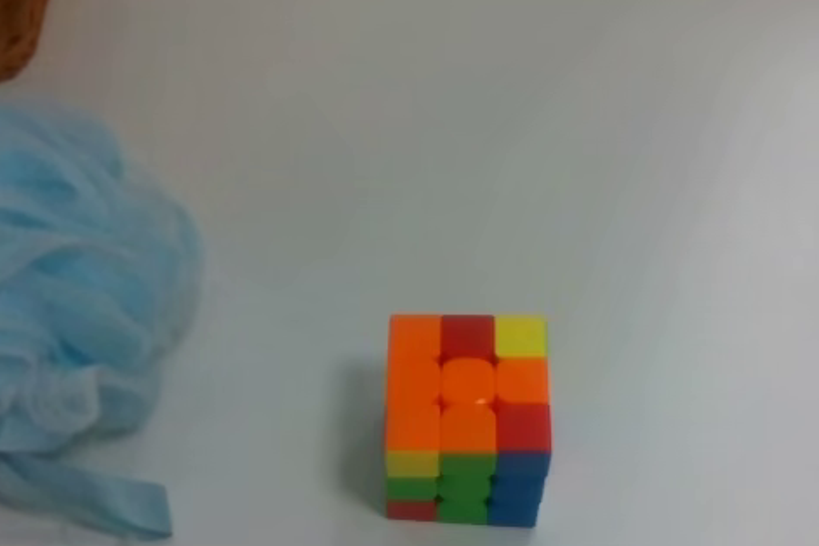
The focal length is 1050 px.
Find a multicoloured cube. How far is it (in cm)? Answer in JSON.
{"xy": [468, 423], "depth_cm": 31.7}
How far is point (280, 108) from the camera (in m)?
0.466
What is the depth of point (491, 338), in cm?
33.5
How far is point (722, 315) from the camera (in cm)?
42.0
